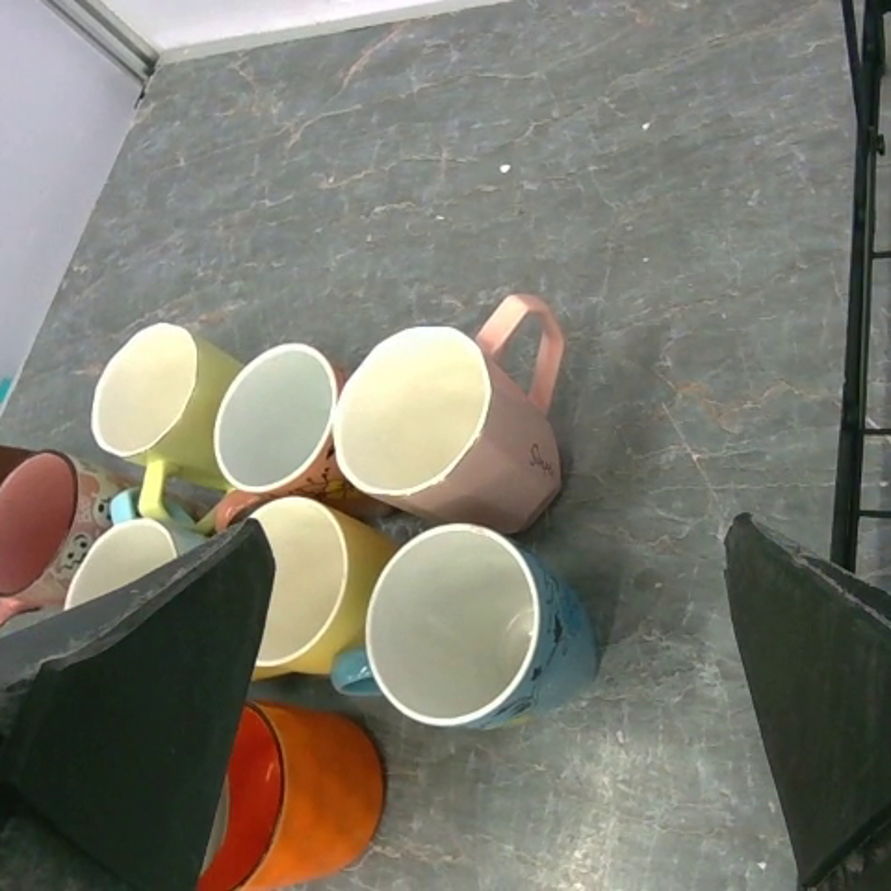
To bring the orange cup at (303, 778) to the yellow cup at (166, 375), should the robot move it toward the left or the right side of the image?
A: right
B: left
B

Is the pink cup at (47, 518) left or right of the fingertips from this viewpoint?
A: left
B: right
A

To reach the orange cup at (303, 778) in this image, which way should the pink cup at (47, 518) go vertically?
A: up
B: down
B

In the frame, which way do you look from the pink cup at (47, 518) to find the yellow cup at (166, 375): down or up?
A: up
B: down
A

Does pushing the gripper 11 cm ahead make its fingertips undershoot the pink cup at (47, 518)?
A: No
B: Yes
B

